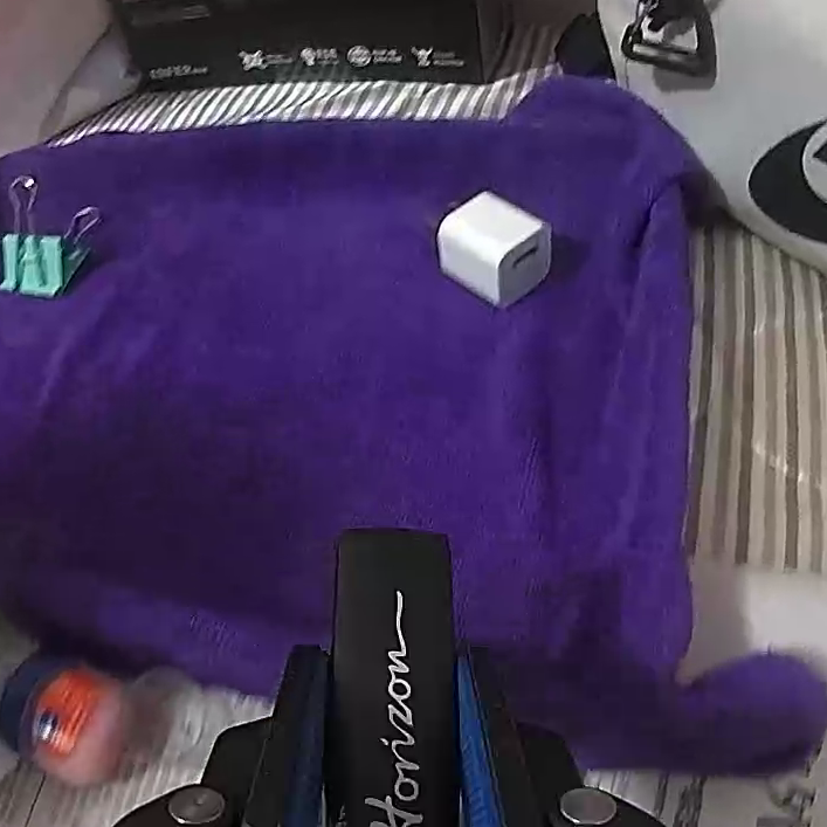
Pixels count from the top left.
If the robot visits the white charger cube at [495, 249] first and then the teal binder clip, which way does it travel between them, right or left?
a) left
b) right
a) left
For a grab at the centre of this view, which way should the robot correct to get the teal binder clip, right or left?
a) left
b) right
a) left
